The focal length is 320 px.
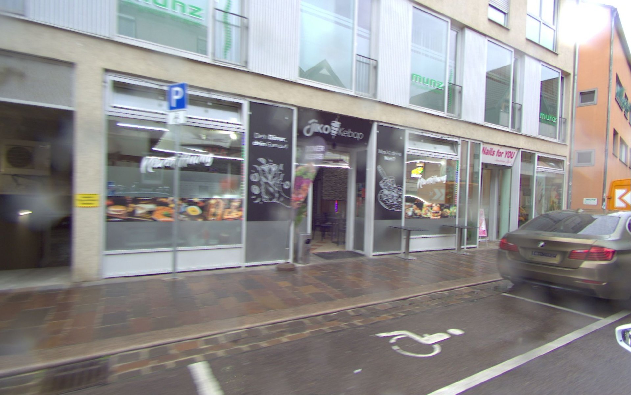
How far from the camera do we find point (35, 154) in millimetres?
9434

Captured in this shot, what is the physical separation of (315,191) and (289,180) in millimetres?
6857

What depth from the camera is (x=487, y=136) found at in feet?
33.4

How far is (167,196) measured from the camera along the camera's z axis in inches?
220

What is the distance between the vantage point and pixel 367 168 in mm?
7940

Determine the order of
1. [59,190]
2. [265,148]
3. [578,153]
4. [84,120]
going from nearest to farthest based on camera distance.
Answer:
[84,120]
[265,148]
[59,190]
[578,153]

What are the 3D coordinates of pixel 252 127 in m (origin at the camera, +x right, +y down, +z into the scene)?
(-1.28, -1.35, 6.31)

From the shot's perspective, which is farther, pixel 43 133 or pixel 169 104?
pixel 43 133

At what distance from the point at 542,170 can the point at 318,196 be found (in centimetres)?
938

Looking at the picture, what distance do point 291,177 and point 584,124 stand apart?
16646 mm

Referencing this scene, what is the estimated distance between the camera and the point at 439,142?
913cm

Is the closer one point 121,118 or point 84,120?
point 84,120

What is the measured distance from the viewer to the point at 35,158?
9.42 meters

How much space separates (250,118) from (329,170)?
6.73m

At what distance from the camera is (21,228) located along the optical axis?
42.1 feet

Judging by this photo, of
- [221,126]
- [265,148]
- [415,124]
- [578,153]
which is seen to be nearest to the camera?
[221,126]

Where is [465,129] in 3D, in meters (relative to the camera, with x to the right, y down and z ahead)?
(4.39, -2.01, 9.60)

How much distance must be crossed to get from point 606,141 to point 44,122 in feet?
80.0

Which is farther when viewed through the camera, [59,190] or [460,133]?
[59,190]

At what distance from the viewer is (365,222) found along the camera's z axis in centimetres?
796

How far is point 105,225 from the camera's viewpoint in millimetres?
5146

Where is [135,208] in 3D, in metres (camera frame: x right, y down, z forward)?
(-3.02, 0.14, 5.35)

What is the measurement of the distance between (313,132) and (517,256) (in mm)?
4397
